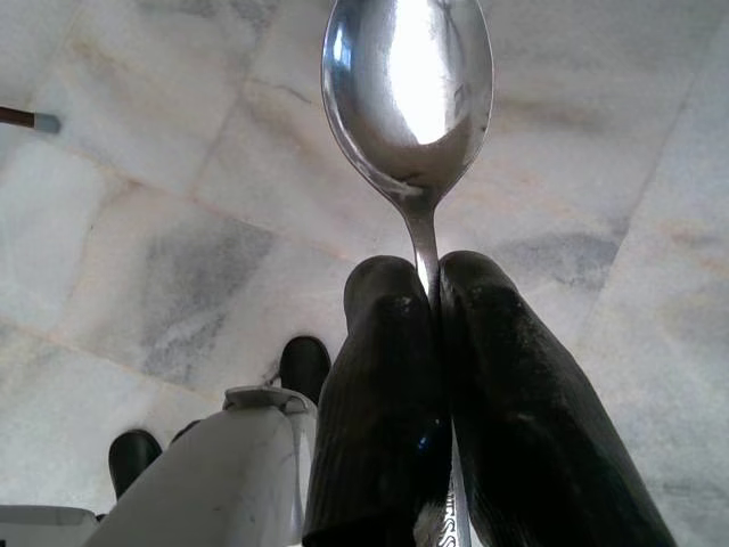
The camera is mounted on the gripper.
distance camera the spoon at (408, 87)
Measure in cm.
10.5cm from the camera.

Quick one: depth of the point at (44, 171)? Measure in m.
Its depth is about 0.661m.

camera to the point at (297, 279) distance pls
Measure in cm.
About 65.4cm.

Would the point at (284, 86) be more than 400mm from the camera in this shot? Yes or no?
Yes.

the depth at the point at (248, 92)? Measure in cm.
Roughly 66.7cm.

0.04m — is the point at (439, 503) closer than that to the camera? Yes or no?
No.

